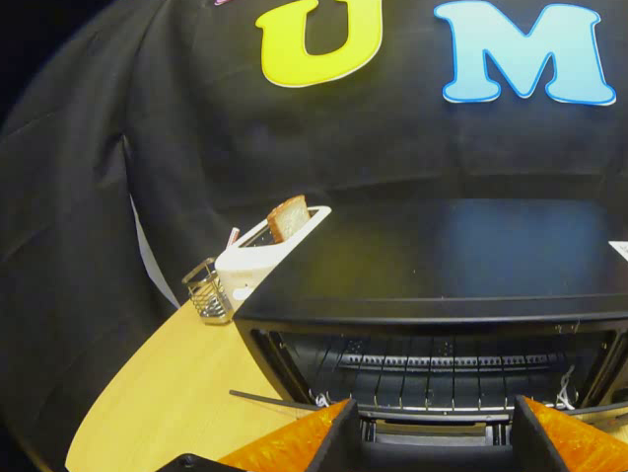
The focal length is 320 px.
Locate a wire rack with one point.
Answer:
(434, 378)

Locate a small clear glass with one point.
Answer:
[208,291]

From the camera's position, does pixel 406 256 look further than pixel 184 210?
No

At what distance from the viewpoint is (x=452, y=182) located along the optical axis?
0.55 metres

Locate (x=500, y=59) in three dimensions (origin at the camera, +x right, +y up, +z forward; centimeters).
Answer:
(29.1, 40.0, 43.4)

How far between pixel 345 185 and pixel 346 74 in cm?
26.2

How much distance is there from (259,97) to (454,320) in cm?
67.1

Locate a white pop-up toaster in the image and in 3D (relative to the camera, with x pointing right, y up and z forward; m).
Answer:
[266, 256], at (-0.056, -0.025, 0.364)

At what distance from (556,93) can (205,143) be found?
2.511 feet

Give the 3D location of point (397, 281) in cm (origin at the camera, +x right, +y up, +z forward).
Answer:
(5.3, -3.3, 19.4)

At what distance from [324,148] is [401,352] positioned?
18.63 inches

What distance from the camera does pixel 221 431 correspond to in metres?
0.31

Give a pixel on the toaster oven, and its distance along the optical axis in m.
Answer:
(474, 309), 0.146 m

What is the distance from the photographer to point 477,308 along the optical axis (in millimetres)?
145

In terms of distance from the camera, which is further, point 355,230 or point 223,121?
point 223,121

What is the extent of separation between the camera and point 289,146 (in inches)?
25.52

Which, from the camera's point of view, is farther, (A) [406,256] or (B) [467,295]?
(A) [406,256]

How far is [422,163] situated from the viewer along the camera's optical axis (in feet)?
1.84

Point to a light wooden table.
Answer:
(148, 408)

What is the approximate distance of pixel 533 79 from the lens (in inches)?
16.51

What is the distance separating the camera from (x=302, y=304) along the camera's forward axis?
198 mm

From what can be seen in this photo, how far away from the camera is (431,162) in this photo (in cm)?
55.4
